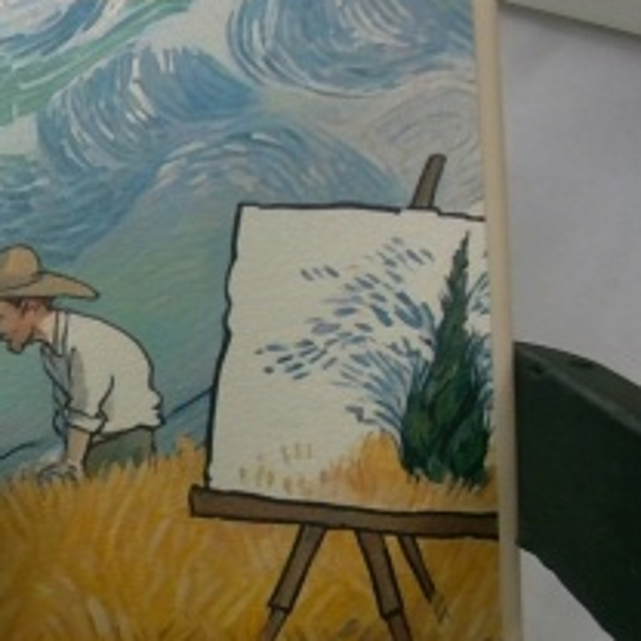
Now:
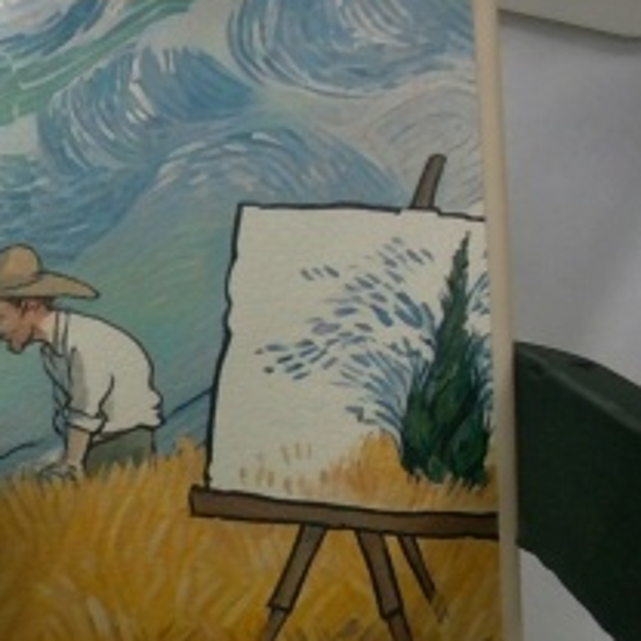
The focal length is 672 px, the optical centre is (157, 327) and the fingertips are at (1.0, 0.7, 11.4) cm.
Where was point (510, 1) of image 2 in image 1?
[553, 5]
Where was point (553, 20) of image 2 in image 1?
[603, 26]
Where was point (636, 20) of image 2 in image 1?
out of view
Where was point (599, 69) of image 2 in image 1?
out of view
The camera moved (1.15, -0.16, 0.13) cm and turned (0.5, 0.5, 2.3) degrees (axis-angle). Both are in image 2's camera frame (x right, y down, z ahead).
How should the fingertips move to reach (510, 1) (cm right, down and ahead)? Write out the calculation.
In image 1: (553, 5)
Lens distortion: small, but the point shifts too little to triangulate reliably
Depth by eye ≈ 24.7 cm
Right of the camera ≈ 13.1 cm
Down from the camera ≈ -12.1 cm
Offset = (right, down, depth) - fingertips = (13.1, -12.1, 24.7) - (1.0, 0.7, 11.4) = (12.1, -12.8, 13.3) cm
Between the fingers? no
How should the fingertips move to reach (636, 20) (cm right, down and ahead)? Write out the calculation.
In image 1: out of view, so can't triangulate
Depth by eye ≈ 22.8 cm
Right of the camera ≈ 16.5 cm
Down from the camera ≈ -10.6 cm
Offset = (right, down, depth) - fingertips = (16.5, -10.6, 22.8) - (1.0, 0.7, 11.4) = (15.5, -11.3, 11.4) cm
Between the fingers? no
